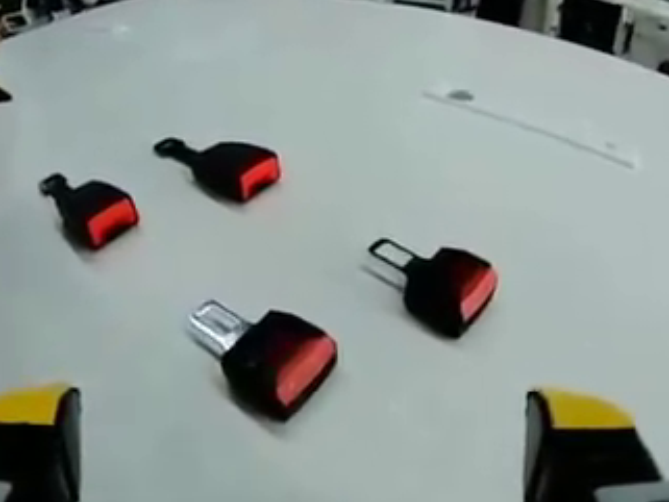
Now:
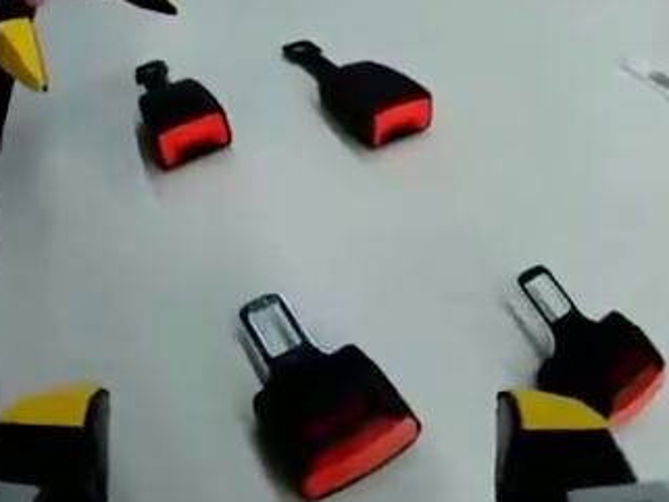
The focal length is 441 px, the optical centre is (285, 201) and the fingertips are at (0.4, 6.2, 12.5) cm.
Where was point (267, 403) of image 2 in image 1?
[230, 362]
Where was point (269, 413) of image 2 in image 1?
[233, 370]
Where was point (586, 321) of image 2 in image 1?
[425, 260]
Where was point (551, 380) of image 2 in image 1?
[414, 304]
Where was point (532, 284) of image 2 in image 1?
[380, 250]
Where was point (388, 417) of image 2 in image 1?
[312, 339]
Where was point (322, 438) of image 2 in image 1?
[274, 360]
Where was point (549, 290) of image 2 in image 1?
[393, 251]
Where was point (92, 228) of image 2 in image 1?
[50, 302]
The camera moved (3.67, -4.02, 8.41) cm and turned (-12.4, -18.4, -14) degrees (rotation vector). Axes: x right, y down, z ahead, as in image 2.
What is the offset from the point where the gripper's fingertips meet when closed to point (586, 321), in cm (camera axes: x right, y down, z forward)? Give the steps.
Match in image 1: (425, 260)
Lens distortion: too large to triangulate
Depth ≈ 15.4 cm
Right of the camera ≈ 13.1 cm
Down from the camera ≈ 5.2 cm
From the fingertips = (right, down, depth) - fingertips = (13.1, 5.2, 15.4) - (0.4, 6.2, 12.5) = (12.7, -1.0, 2.9) cm
Between the fingers? no
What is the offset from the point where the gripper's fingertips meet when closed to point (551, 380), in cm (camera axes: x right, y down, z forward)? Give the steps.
Match in image 1: (414, 304)
Lens distortion: too large to triangulate
Depth ≈ 14.5 cm
Right of the camera ≈ 10.8 cm
Down from the camera ≈ 7.3 cm
From the fingertips = (right, down, depth) - fingertips = (10.8, 7.3, 14.5) - (0.4, 6.2, 12.5) = (10.4, 1.1, 2.0) cm
Between the fingers? no
